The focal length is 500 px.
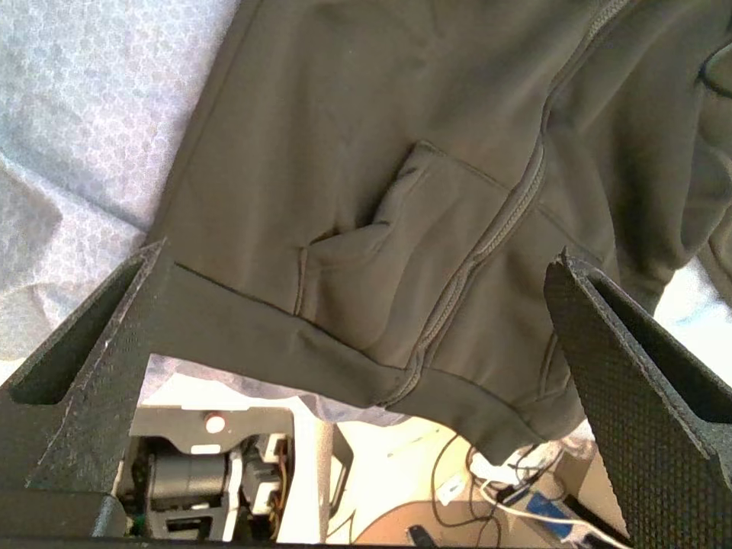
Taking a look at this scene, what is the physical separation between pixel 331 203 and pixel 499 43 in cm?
13.1

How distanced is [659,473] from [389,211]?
0.693ft

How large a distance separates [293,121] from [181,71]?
5.3 cm

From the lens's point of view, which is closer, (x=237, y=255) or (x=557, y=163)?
(x=237, y=255)

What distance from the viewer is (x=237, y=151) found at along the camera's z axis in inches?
8.65

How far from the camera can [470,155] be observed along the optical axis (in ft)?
0.914

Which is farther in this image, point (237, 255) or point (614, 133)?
point (614, 133)

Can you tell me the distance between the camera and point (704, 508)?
7.6 centimetres

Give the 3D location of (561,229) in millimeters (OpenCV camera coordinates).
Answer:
(136, -31, 359)

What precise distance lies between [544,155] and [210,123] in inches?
8.37

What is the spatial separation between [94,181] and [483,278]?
0.240 meters

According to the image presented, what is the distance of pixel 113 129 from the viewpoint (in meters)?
0.199

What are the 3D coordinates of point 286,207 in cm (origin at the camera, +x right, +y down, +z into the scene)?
(-3.9, -3.3, 24.3)

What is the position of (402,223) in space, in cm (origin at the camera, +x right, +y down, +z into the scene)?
(2.1, -3.0, 29.1)

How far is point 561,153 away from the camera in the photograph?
327 mm

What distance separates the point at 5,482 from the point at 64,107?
0.173 metres

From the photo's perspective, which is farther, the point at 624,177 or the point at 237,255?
the point at 624,177

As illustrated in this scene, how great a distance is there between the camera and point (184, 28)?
20.8 cm

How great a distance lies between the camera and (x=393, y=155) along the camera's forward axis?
0.887 ft

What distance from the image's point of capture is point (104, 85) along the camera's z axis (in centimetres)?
18.8

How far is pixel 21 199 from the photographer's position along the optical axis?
7.91 inches
